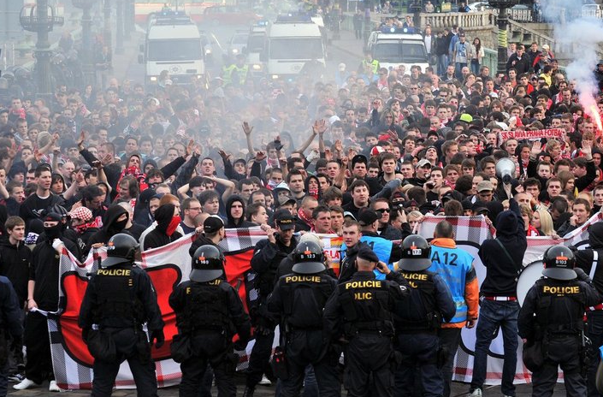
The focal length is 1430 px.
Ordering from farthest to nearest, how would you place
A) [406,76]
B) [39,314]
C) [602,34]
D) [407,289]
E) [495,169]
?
[602,34], [406,76], [495,169], [39,314], [407,289]

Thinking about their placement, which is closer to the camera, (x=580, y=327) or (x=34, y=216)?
(x=580, y=327)

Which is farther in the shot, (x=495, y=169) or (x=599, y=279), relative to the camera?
(x=495, y=169)

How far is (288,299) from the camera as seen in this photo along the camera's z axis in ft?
36.8

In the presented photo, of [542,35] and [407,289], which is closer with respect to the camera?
[407,289]

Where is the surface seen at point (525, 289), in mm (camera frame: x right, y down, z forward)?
(2033, 826, 12984)

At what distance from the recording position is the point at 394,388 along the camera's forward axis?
451 inches

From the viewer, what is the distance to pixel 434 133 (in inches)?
776

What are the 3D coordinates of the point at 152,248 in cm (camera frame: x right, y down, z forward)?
(-134, 45, 1289)

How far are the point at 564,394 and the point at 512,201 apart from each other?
1963 millimetres

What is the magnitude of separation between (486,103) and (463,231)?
1172 centimetres

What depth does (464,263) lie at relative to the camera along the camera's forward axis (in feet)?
38.6

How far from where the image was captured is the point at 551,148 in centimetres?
1710

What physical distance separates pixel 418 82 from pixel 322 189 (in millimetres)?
13606

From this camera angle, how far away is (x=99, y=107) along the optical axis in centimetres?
2824

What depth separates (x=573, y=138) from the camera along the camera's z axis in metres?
19.1

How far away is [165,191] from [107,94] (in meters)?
15.2

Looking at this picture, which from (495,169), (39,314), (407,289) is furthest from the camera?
(495,169)

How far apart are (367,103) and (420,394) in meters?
15.5

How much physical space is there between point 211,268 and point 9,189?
4.90 meters

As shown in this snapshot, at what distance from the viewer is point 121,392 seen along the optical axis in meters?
13.1

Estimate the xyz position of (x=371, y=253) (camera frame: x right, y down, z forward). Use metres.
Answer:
(0.53, 0.42, 10.91)

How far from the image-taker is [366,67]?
38.2 m
